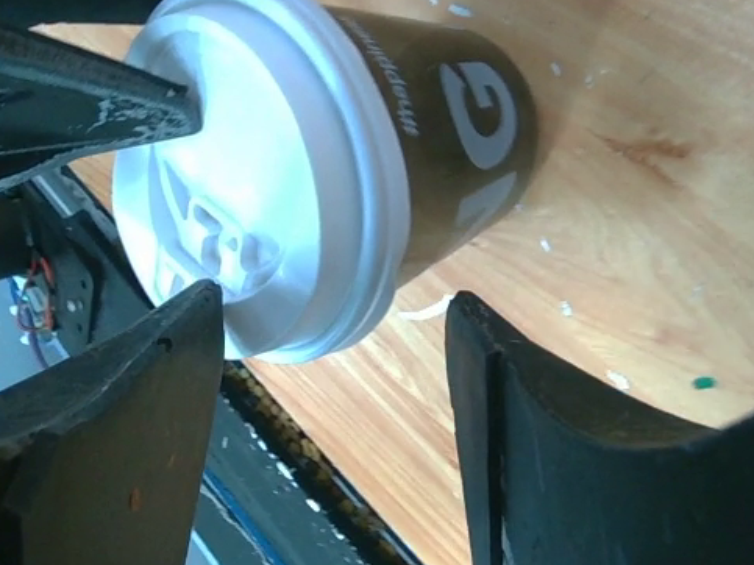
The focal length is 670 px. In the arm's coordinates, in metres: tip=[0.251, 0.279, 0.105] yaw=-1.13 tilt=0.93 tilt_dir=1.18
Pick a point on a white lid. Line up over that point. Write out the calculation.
White lid: pixel (258, 203)
Where the gripper would land: (333, 297)
Offset right in the picture ≈ -0.008 m
Offset up in the picture ≈ 0.023 m
Picture right, in the arm's axes = (cos(yaw), sin(yaw)) = (cos(-1.13), sin(-1.13)) = (0.427, -0.904)
Picture up, in the arm's axes = (-sin(yaw), cos(yaw)) = (0.904, 0.427)
Move = offset right × picture right + offset up × picture up = -0.008 × (0.427, -0.904) + 0.023 × (0.904, 0.427) = (0.017, 0.017) m
New position = tip + move = (0.251, 0.279) + (0.017, 0.017) = (0.268, 0.296) m
Length of the move = √(0.017² + 0.017²) = 0.024 m
Lined up before moving (within 0.02 m)? 0.024 ≥ 0.02, so no
